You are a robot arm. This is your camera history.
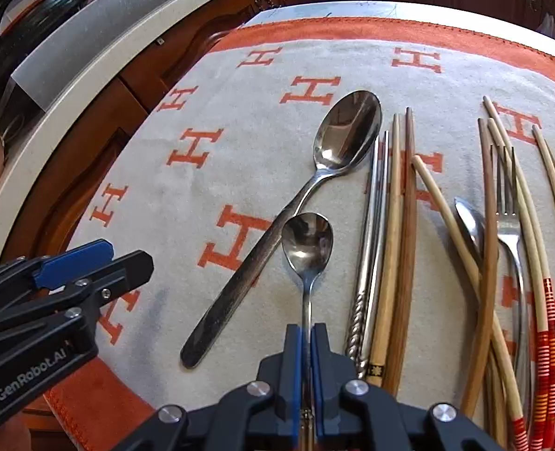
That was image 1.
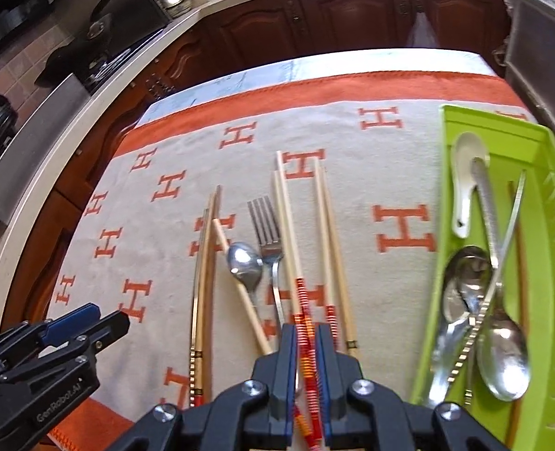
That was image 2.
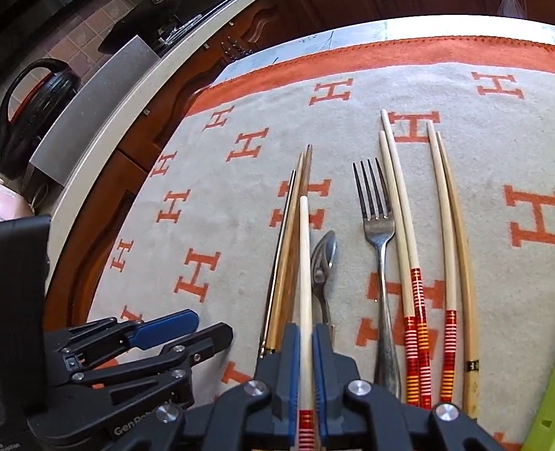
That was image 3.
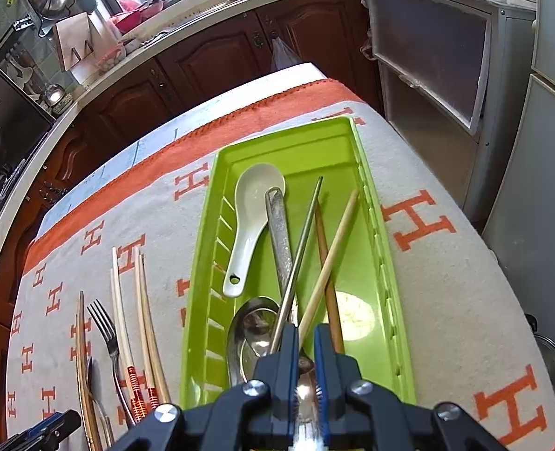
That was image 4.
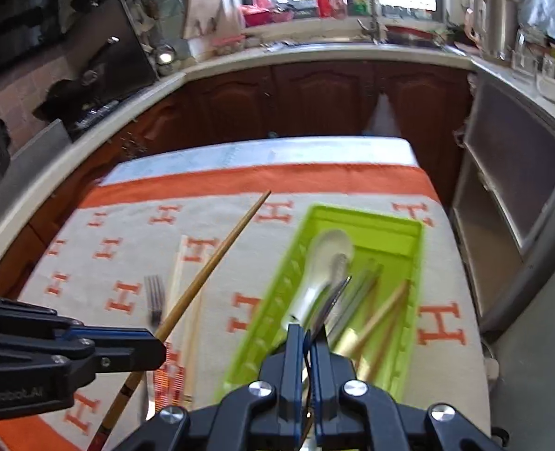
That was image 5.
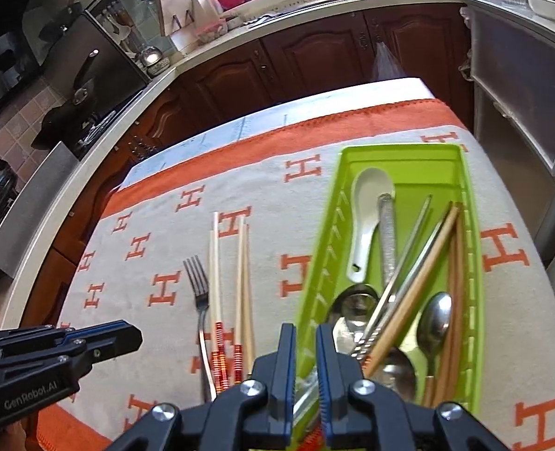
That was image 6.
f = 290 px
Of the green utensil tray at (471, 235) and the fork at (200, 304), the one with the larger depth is the fork.
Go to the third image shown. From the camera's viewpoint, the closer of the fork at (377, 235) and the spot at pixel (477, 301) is the spot at pixel (477, 301).
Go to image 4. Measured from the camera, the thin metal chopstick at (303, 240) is 197 millimetres away.
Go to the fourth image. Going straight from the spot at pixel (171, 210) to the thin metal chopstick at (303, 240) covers 169 millimetres.
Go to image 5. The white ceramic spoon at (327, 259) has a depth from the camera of 278 millimetres.
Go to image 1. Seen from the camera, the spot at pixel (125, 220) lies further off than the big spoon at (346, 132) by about 61 millimetres.
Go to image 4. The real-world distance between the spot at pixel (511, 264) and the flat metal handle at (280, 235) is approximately 659 millimetres.
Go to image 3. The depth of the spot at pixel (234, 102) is 389 millimetres.
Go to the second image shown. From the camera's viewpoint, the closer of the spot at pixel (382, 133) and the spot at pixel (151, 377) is the spot at pixel (151, 377).
